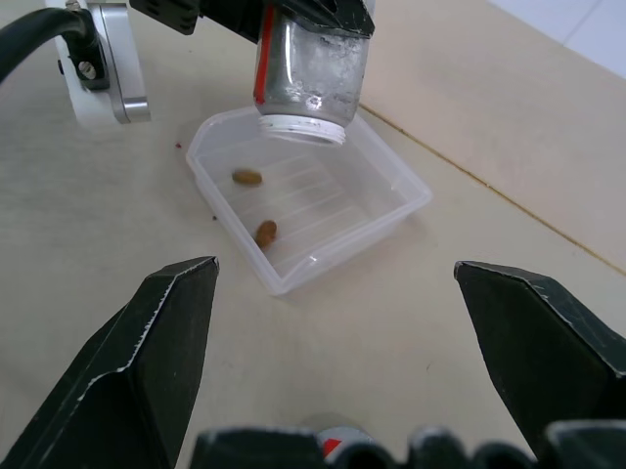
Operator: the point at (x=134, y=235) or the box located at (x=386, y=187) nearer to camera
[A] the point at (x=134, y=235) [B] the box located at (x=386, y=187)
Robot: A
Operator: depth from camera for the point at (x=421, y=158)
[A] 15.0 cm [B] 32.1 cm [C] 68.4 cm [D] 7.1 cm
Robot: B
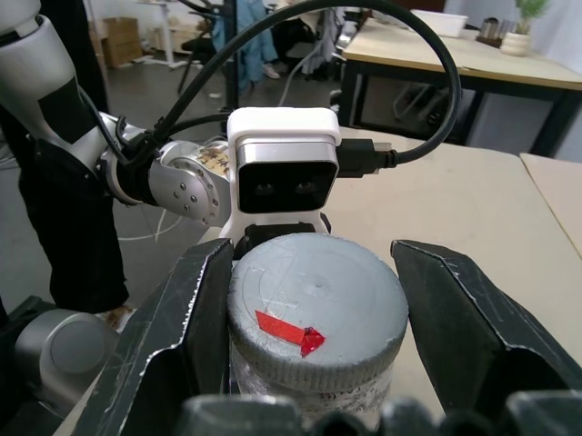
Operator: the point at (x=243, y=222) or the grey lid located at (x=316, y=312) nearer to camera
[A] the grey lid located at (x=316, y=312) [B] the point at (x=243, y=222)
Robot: A
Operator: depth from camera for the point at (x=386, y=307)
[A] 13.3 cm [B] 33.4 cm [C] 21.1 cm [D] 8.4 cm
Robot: D
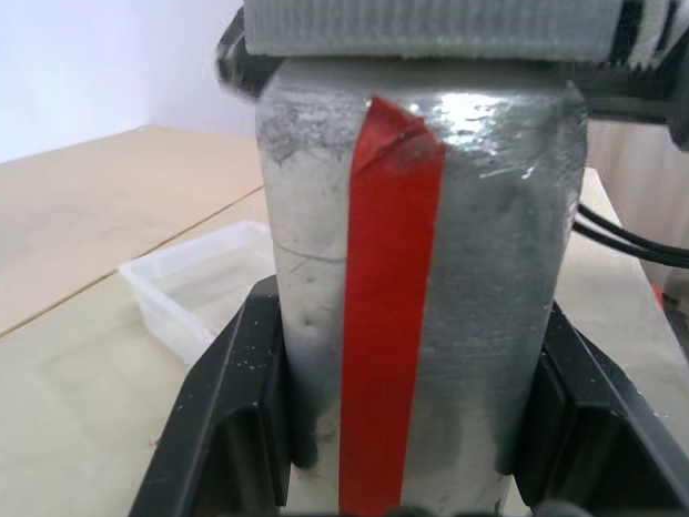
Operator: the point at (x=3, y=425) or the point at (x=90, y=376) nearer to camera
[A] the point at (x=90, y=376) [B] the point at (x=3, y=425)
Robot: B
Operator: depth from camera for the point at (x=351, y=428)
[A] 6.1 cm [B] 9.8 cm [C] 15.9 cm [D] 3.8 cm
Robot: A
